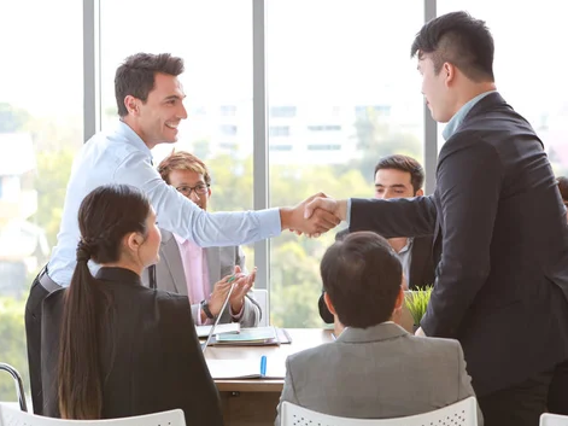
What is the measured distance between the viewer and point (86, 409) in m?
1.88

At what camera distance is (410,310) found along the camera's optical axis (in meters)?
2.58

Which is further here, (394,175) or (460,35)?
(394,175)

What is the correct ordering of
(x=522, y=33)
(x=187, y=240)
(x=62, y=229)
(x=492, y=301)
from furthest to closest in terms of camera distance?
1. (x=522, y=33)
2. (x=187, y=240)
3. (x=62, y=229)
4. (x=492, y=301)

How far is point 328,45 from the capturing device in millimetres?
4236

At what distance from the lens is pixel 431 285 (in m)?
3.31

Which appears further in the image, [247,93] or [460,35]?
[247,93]

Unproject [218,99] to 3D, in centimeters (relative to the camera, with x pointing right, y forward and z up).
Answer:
(-34, 431, 59)

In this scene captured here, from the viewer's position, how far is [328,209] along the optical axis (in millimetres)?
3071

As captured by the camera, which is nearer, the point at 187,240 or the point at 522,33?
the point at 187,240

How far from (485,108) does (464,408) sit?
78 centimetres

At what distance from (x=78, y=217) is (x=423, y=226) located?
1.11m

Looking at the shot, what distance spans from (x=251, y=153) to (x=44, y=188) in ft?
3.74

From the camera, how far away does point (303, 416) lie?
5.38ft

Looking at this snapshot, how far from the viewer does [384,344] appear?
1.74 m

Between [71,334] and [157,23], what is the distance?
8.86 ft

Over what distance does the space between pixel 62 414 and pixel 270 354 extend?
82cm

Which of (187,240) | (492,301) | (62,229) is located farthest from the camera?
(187,240)

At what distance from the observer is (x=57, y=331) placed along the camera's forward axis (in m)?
2.11

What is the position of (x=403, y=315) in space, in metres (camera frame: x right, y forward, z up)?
(0.37, 2.56, -0.32)

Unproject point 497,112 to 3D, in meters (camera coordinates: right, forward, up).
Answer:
(0.53, 2.07, 0.25)

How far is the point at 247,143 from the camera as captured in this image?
4312 millimetres

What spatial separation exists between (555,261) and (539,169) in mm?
223
